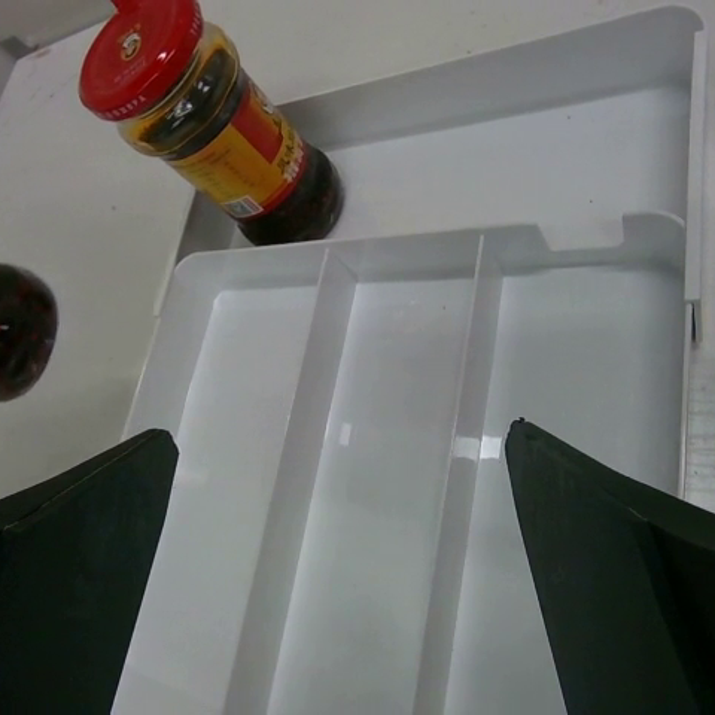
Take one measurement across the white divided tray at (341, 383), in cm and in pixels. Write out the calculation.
Actual span ≈ 26.5 cm
Opposite edges: (152, 349), (686, 374)
Span in the image = √((686 − 152)² + (374 − 349)²) = 535 px
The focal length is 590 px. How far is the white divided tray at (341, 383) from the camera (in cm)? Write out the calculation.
Distance = focal length × actual span ÷ span in the image = 590 × 26.5 ÷ 535 = 29.2 cm
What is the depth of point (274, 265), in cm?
32.1
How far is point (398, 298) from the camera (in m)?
0.299
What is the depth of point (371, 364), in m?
0.293
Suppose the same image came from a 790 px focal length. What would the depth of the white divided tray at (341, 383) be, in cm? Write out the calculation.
Distance = focal length × actual span ÷ span in the image = 790 × 26.5 ÷ 535 = 39.1 cm
